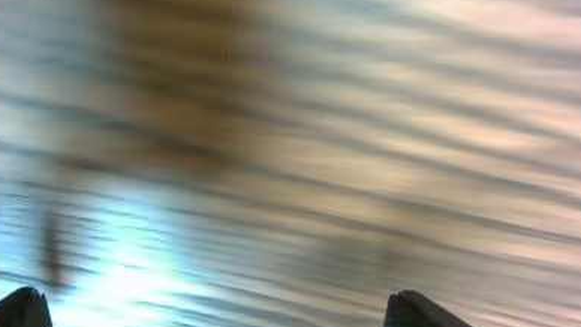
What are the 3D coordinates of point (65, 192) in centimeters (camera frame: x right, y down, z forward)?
(-4.3, 0.6, 8.7)

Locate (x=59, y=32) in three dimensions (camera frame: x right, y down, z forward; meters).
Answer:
(-0.039, -0.022, 0.077)

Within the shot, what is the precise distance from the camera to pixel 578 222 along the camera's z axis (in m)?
0.114

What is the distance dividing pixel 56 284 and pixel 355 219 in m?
0.062

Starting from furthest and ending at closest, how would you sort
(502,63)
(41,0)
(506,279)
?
(506,279) → (502,63) → (41,0)

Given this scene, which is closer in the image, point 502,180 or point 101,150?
point 101,150

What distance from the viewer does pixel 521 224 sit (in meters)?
0.111

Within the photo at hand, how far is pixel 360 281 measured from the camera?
0.356 feet

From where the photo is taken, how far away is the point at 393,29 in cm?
8.9

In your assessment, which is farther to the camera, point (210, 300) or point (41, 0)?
point (210, 300)

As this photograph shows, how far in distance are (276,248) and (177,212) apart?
0.072ft

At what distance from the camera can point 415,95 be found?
0.310ft

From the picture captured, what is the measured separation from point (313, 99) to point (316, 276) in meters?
0.039

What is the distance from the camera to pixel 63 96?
0.081 m

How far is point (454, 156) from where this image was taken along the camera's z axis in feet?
0.333

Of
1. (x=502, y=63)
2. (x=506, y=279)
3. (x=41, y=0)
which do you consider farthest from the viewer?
(x=506, y=279)

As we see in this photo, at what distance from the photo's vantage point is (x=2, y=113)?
7.9cm

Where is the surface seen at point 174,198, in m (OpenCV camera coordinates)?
(-0.023, 0.007, 0.092)

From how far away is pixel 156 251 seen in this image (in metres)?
0.096

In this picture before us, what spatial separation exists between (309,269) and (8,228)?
6.1cm

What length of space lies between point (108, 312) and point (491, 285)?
0.083m

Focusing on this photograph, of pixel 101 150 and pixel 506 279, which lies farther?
pixel 506 279

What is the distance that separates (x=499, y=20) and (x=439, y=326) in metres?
0.054
